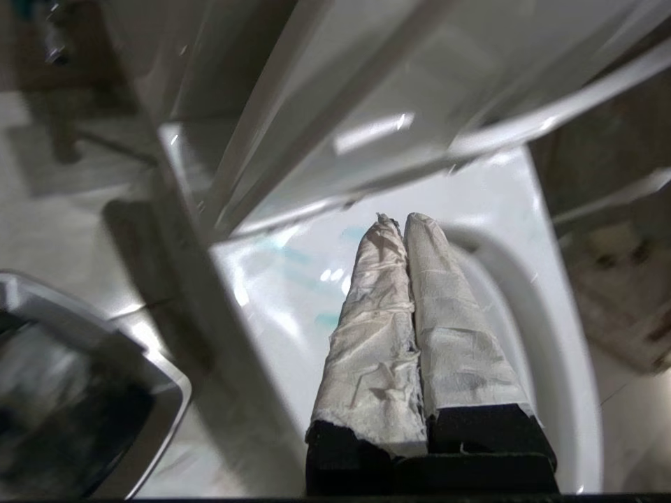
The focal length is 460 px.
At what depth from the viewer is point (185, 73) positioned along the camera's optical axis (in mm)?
351

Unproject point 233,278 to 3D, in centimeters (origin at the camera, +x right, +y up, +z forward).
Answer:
(-8.3, -2.2, 38.1)

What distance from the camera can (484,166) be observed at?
53.5 cm

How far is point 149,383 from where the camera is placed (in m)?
0.524

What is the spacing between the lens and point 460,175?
0.519 meters

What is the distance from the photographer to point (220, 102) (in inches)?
15.79

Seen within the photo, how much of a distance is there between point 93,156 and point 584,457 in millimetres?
860

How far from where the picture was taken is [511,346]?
604 millimetres

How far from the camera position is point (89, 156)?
79.1 centimetres

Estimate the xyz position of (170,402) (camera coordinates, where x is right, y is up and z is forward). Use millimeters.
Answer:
(-181, -166, 507)

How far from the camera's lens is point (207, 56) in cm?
34.1

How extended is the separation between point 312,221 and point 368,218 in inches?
2.41

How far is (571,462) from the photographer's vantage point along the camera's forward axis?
526mm

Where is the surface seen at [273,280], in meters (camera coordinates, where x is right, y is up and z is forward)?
(-0.052, -0.025, 0.395)

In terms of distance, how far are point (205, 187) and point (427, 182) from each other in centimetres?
23.3
